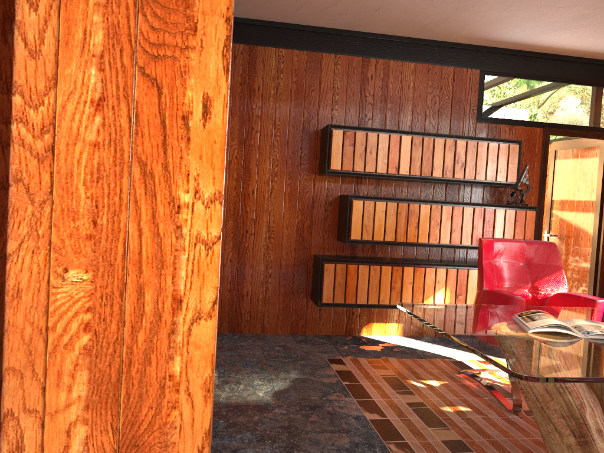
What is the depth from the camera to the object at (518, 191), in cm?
449.2
